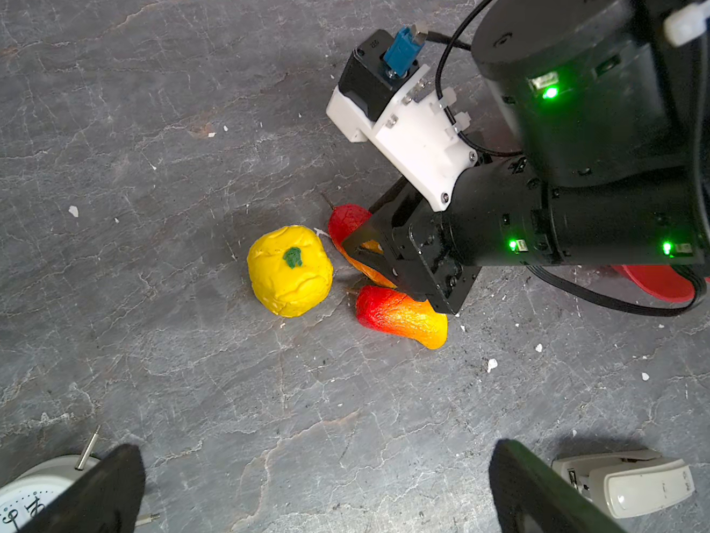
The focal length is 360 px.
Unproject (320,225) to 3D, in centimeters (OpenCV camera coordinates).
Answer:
(-3.4, -3.5, 32.8)

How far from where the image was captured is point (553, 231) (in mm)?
178

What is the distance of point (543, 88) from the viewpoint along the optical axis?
0.13 metres

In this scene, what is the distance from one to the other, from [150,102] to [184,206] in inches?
3.94

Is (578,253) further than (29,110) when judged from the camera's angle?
No

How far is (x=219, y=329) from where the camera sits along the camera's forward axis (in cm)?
28.5

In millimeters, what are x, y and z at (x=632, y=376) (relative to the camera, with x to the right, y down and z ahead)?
(262, 97, 376)

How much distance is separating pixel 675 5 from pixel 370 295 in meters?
0.22

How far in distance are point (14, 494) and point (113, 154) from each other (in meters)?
0.24

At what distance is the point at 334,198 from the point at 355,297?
3.49 inches

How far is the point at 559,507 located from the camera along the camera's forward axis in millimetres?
72

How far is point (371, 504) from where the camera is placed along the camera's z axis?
28.8 centimetres

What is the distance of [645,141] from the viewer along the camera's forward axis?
14.1 cm

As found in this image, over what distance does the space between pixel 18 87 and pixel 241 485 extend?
1.186ft

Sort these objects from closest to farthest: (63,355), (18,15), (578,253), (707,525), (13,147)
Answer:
(578,253) < (63,355) < (13,147) < (18,15) < (707,525)

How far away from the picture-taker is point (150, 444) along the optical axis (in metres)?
0.26

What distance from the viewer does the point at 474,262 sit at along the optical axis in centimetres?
22.3

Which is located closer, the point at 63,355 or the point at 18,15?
the point at 63,355

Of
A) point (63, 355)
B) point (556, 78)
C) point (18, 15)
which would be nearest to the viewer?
point (556, 78)

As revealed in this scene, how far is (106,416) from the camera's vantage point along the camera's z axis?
250 millimetres

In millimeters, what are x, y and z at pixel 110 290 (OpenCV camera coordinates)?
(-195, 18, 269)

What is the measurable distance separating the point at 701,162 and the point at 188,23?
0.40 meters

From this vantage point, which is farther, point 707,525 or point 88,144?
point 707,525
